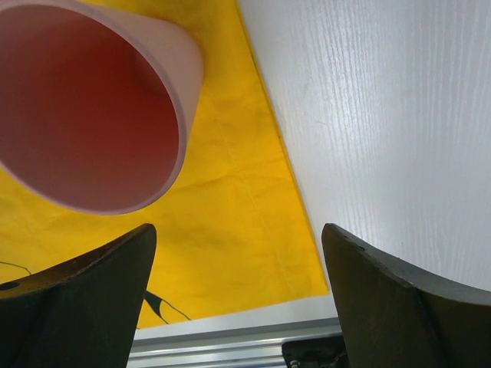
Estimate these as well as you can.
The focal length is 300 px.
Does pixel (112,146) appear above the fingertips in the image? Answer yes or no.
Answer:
yes
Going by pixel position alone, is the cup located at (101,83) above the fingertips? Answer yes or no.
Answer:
yes
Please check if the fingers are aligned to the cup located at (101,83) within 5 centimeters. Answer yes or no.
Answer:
no
